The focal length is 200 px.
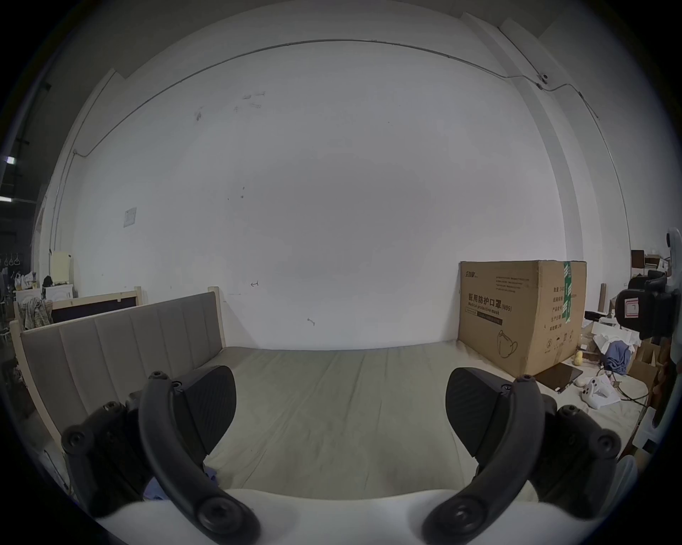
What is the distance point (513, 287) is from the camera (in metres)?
0.66

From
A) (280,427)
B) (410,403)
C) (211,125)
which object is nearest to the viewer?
(280,427)

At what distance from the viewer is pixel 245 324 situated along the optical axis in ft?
3.72

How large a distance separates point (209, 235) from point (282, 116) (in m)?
0.96

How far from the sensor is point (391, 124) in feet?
3.57

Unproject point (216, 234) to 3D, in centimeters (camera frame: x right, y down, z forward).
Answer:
(-79.6, -24.9, 111.2)

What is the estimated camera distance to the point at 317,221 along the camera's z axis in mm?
1117

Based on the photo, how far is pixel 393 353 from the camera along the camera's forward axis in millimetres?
1020

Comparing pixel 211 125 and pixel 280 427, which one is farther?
pixel 211 125

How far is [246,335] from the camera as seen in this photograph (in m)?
1.13

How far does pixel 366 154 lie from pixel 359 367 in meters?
1.20

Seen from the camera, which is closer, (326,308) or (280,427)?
(280,427)

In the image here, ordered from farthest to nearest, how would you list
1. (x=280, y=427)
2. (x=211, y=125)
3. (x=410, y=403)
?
(x=211, y=125)
(x=410, y=403)
(x=280, y=427)

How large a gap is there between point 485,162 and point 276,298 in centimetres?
171.9

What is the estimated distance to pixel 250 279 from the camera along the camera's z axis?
1.13m

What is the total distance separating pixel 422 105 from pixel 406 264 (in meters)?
1.22

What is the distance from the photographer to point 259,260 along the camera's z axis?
1.12 m

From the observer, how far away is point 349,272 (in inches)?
44.37

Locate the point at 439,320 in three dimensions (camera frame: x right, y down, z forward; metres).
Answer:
(0.607, 0.294, 1.135)

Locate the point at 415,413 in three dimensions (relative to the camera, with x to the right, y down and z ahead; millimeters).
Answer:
(236, 448, 518)

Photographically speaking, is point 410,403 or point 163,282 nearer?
point 410,403

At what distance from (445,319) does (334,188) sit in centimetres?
104.1

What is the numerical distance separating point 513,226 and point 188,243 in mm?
2301
